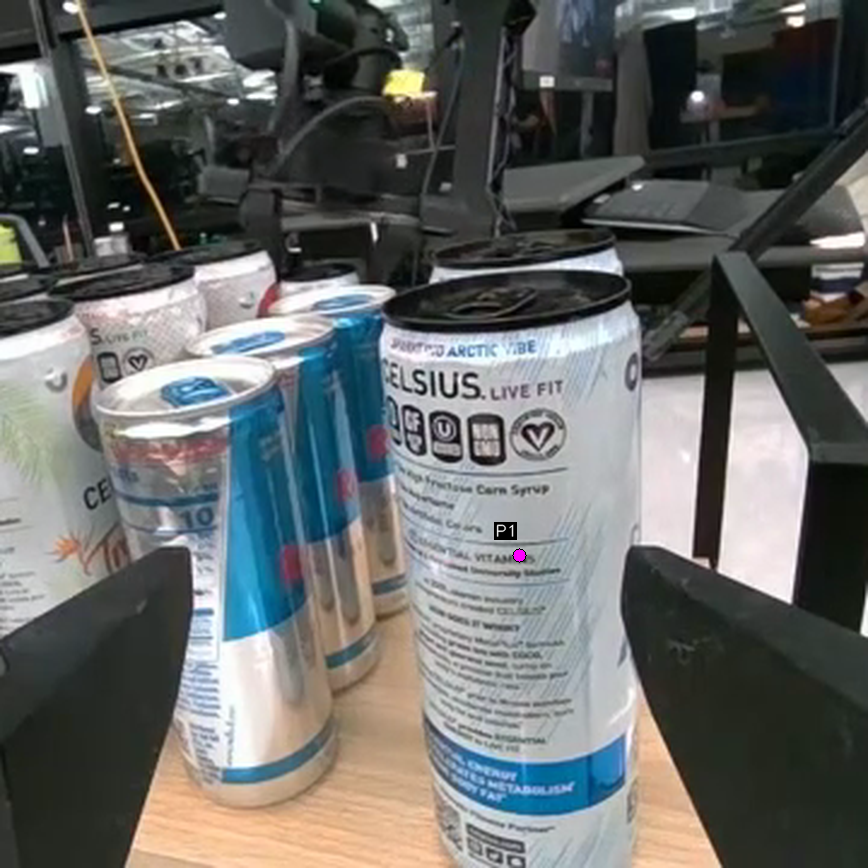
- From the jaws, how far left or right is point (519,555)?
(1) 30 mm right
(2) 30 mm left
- (1)
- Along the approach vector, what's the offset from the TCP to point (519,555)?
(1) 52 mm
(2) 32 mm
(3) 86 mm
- (1)
